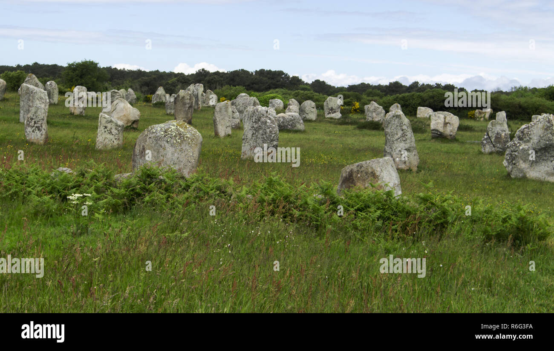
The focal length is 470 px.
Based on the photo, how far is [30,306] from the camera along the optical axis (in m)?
4.86

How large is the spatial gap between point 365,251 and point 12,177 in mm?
7988

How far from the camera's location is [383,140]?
1167 inches

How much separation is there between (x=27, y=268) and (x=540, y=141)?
697 inches

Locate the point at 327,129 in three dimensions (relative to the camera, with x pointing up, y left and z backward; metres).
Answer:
(3.61, -3.91, -36.56)

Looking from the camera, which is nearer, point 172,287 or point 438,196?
point 172,287

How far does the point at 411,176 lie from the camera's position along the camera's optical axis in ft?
58.5

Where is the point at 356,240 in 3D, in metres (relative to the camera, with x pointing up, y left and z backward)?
(-1.09, -1.35, -7.93)

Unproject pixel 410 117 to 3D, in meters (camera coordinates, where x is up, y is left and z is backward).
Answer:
(5.68, -13.10, -46.12)

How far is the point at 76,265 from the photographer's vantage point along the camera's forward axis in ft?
19.1

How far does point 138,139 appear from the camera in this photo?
13367mm

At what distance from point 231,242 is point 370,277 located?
7.78ft

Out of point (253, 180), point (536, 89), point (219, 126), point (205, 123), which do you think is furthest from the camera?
point (536, 89)

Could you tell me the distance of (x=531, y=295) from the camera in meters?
6.09

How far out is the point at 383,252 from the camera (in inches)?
288

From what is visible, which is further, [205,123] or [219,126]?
[205,123]

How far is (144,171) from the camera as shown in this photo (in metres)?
10.1

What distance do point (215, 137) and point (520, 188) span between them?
16595 millimetres

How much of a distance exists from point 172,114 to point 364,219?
33888mm

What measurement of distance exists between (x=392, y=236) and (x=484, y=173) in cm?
1248

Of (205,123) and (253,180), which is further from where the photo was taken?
(205,123)

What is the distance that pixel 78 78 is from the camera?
179ft

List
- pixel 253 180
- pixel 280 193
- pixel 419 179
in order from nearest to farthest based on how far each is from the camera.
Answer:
1. pixel 280 193
2. pixel 253 180
3. pixel 419 179
